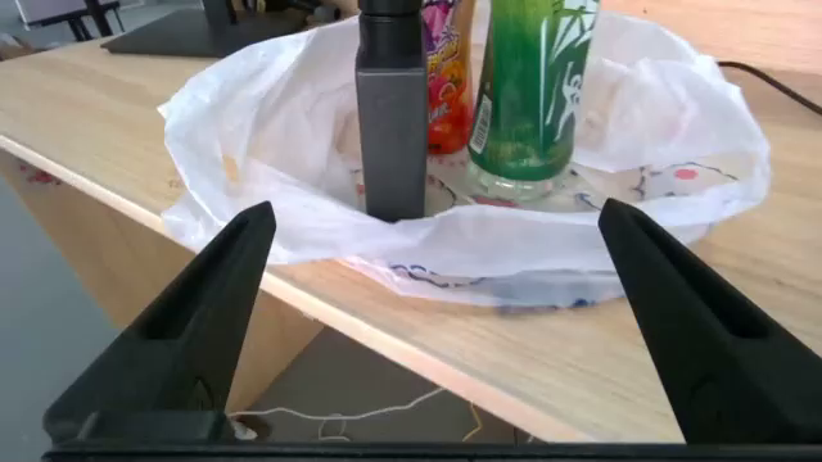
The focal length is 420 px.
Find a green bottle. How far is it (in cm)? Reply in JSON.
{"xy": [541, 30], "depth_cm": 21.3}
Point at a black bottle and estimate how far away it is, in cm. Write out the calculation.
Pixel: (392, 71)
Edge pixels: (358, 111), (427, 111)
Apparent size = 427 − 358 = 69 px
Real size ≈ 3.3 cm
Depth = focal length × real size ÷ apparent size = 420 × 3.3 ÷ 69 = 20.1 cm
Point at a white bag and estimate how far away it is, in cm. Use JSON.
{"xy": [672, 149], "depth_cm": 25.8}
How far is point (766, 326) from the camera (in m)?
0.079
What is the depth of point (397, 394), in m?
1.224
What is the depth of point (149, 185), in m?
0.317
